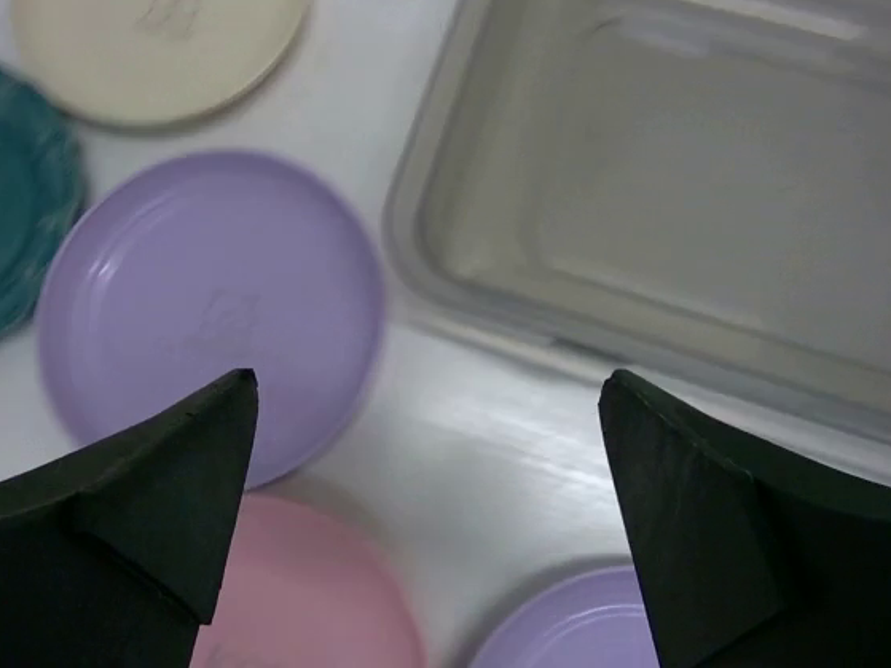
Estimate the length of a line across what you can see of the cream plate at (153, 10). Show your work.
True size ≈ 19.5 cm
Edge pixels: (13, 14), (303, 14)
Size in the image = 303 - 13 = 290 px
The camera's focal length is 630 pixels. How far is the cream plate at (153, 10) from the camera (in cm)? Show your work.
Distance from the camera = focal length × true size / size in the image = 630 × 19.5 / 290 = 42.4 cm
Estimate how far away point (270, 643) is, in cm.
32.4
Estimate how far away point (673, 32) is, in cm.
41.1
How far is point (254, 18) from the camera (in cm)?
41.9
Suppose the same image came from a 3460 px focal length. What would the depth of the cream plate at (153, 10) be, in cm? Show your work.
Distance from the camera = focal length × true size / size in the image = 3460 × 19.5 / 290 = 232.7 cm
